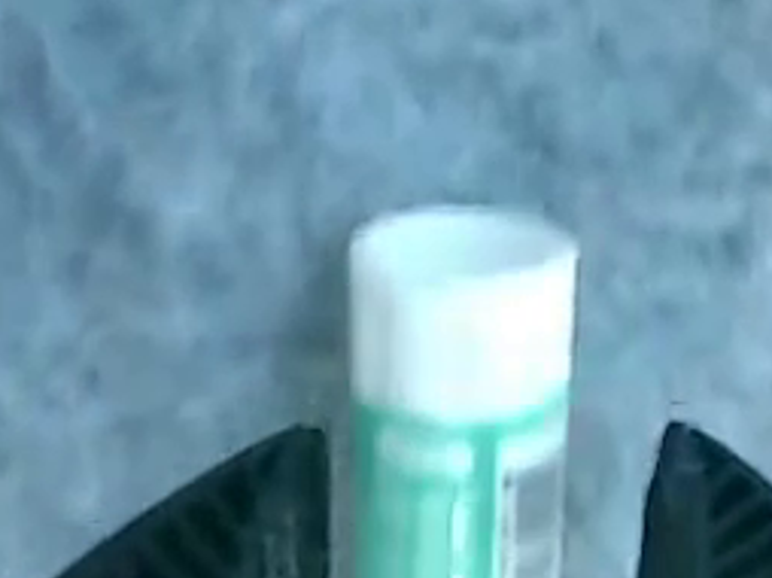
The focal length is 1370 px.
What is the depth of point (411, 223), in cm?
12.6
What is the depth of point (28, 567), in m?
0.145
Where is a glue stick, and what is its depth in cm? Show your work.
Position in the image: (460, 363)
Edges: (354, 573), (557, 573)
Apparent size = 557 − 354 = 203 px
Physical size ≈ 1.8 cm
Distance from the camera = focal length × physical size ÷ apparent size = 1370 × 1.8 ÷ 203 = 12.1 cm
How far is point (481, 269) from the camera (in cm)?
11.2
